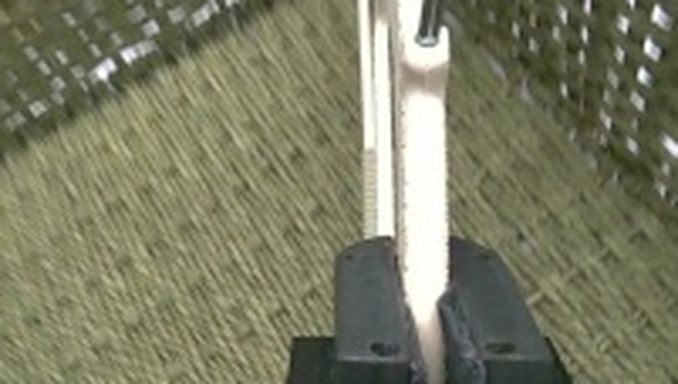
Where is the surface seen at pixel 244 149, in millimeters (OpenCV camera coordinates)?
(-37, -16, 286)

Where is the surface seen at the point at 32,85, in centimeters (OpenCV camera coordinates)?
(-12.4, -4.3, 30.0)

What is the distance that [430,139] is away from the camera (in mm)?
89

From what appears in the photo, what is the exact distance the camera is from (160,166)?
0.289 metres

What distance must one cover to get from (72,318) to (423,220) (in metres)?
0.207

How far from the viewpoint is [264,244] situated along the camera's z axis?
0.860 feet

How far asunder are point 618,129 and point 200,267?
0.488ft

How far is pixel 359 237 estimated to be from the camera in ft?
0.838

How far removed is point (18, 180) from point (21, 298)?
2.18 inches

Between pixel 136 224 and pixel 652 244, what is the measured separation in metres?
0.183

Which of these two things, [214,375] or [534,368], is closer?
[534,368]

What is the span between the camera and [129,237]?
274 mm

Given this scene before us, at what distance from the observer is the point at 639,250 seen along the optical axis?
0.234 meters

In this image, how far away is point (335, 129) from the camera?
0.931 ft

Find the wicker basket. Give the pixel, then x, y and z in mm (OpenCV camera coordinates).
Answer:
[45, 274], at (-110, 31, 273)

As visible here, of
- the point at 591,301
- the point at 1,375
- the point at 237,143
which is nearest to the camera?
the point at 591,301

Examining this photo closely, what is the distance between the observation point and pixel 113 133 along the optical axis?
0.996 feet

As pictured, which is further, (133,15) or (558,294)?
(133,15)
